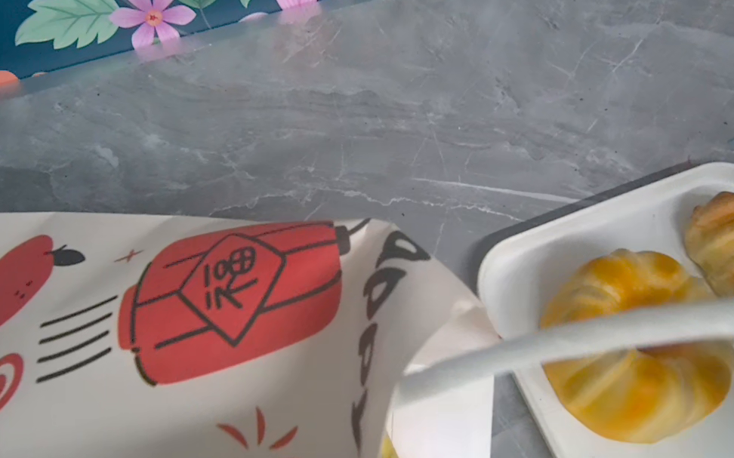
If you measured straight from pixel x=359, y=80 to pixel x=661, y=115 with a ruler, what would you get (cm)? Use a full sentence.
From pixel x=359, y=80 to pixel x=661, y=115 it is 22.9 cm.
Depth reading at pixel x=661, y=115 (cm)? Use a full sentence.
The estimated depth of pixel x=661, y=115 from the camera is 38.4 cm.
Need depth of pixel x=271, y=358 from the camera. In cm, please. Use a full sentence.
In this image, the depth of pixel x=271, y=358 is roughly 13.1 cm.
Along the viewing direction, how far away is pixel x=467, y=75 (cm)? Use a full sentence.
Along the camera's viewing axis, pixel x=467, y=75 is 39.8 cm out.
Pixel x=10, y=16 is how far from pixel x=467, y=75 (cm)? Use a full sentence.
The distance from pixel x=467, y=75 to pixel x=10, y=16 is 34.0 cm.
